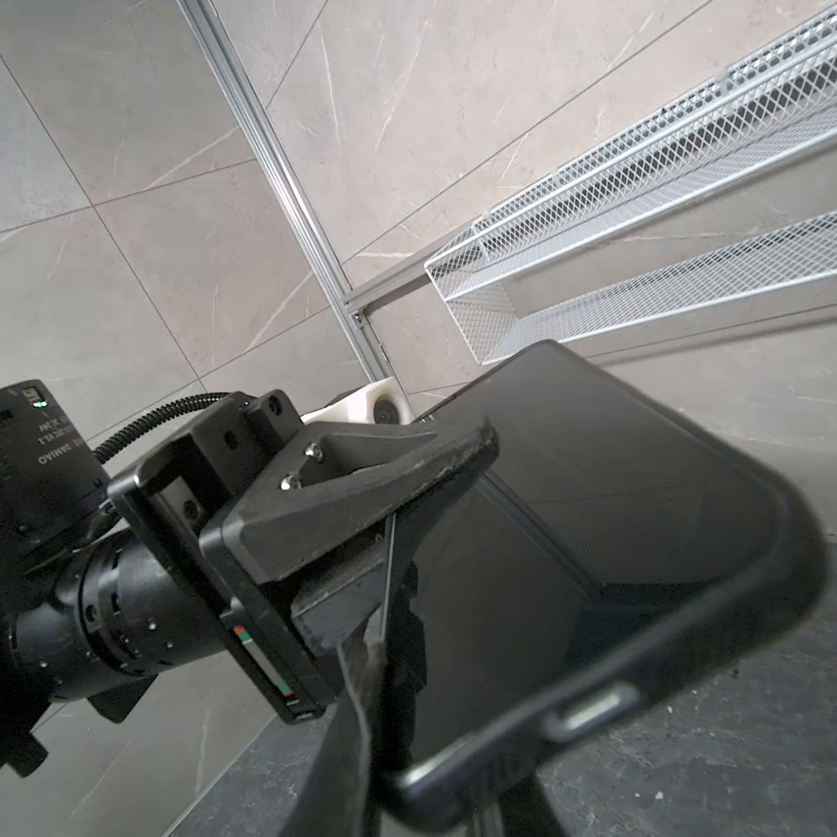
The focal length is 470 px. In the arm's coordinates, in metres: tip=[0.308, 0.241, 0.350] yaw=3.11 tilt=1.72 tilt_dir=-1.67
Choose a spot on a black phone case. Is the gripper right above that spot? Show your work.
Black phone case: at (531, 734)
Going straight down, the gripper lands at: (419, 687)
Gap right in the picture ≈ 0.022 m
Gap up in the picture ≈ -0.024 m
Picture right, in the arm's axes = (cos(yaw), sin(yaw)) = (cos(3.11), sin(3.11)) = (-1.000, 0.032)
Picture up, in the arm's axes = (-sin(yaw), cos(yaw)) = (-0.032, -1.000)
Move = gap right × picture right + gap up × picture up = 0.022 × (-1.000, 0.032) + (-0.024) × (-0.032, -1.000) = (-0.021, 0.025) m
New position = tip + move = (0.308, 0.241) + (-0.021, 0.025) = (0.287, 0.266) m
Distance to move = √((-0.021)² + 0.025²) = 0.033 m
Lined up (within 0.02 m)? 0.033 ≥ 0.02, so no
